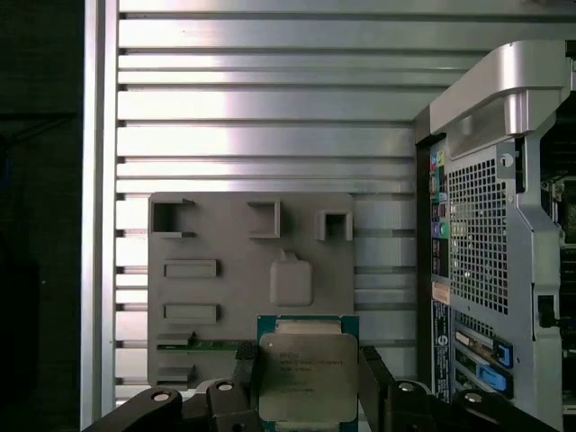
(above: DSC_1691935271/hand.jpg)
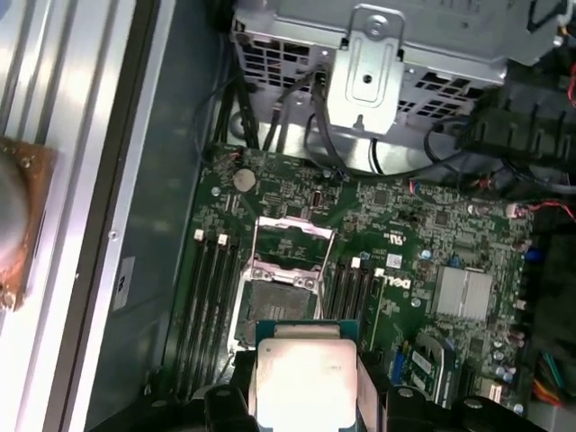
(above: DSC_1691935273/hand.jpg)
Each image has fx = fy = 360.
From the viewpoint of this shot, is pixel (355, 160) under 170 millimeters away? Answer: no
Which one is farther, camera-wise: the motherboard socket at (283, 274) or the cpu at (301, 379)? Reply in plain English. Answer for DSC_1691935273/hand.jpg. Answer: Out of the motherboard socket at (283, 274) and the cpu at (301, 379), the one further from the camera is the motherboard socket.
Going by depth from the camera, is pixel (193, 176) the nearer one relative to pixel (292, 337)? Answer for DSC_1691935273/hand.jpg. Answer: no
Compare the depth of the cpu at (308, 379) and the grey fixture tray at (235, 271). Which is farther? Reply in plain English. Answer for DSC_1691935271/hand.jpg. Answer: For the cpu at (308, 379) versus the grey fixture tray at (235, 271), the deeper object is the grey fixture tray.
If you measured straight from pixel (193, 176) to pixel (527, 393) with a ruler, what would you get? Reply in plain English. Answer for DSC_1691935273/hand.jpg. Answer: A string stretched from pixel (193, 176) to pixel (527, 393) would measure 344 millimeters.
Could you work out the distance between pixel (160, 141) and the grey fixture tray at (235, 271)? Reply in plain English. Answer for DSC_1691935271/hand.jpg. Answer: The direct distance between pixel (160, 141) and the grey fixture tray at (235, 271) works out to 163 millimeters.
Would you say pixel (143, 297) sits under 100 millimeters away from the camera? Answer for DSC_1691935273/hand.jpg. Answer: no
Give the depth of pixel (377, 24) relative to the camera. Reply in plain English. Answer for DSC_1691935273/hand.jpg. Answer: From the lens, pixel (377, 24) is about 243 millimeters away.
